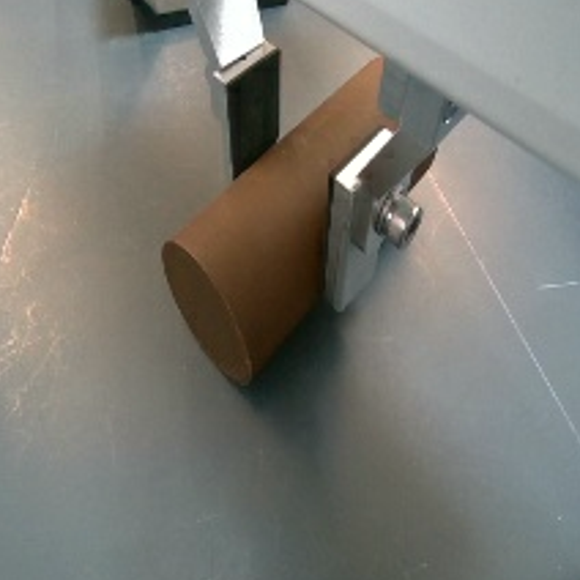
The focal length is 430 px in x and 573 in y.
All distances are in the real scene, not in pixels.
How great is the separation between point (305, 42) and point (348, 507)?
0.190 meters

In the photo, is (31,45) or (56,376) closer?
(56,376)

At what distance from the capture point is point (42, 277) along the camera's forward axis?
6.30 inches

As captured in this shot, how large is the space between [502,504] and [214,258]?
0.333ft

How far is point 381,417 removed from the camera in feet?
0.454

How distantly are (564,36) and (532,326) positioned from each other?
0.387 ft

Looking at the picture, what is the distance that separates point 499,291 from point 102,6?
0.246 m

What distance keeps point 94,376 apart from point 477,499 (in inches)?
4.95

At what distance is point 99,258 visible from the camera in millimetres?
165

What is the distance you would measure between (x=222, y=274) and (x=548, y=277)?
0.127m

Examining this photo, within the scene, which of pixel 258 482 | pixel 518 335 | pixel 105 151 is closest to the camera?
pixel 258 482

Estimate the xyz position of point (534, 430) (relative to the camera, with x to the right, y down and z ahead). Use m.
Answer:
(0.079, 0.034, 0.138)

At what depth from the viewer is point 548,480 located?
130 millimetres

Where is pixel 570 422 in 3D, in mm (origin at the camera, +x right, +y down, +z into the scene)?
(91, 32, 139)

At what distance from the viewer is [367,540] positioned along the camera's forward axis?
12.0cm

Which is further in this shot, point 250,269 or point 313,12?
point 313,12

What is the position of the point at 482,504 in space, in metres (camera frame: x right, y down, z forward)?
(0.057, 0.048, 0.126)

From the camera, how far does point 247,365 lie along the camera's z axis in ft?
0.443

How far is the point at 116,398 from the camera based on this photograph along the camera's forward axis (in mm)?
138

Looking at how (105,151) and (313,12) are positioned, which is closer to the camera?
(105,151)

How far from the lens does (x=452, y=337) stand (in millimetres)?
153

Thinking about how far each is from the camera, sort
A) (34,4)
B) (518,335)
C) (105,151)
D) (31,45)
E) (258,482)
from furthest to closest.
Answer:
(34,4)
(31,45)
(105,151)
(518,335)
(258,482)

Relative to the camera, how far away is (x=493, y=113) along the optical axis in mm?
67
